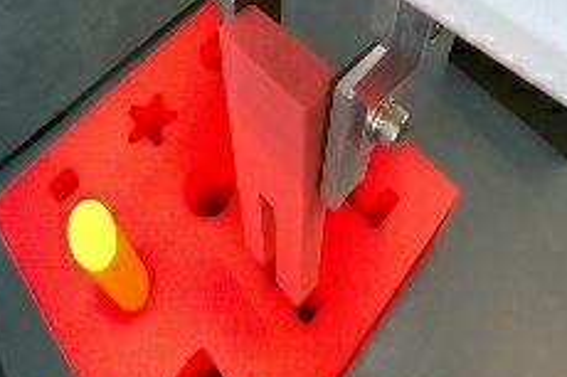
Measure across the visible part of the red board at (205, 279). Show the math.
Real span ≈ 23.6 cm
Edges: (39, 161), (338, 374)
Apparent span = √((338 − 39)² + (374 − 161)²) = 367 px
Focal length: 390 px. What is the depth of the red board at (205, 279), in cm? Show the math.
Distance = focal length × real span / apparent span = 390 × 23.6 / 367 = 25.1 cm
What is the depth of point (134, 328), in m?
0.23
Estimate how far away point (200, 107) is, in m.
0.29
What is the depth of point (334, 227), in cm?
24.5
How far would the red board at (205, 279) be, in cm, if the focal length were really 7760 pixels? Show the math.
Distance = focal length × real span / apparent span = 7760 × 23.6 / 367 = 499.0 cm
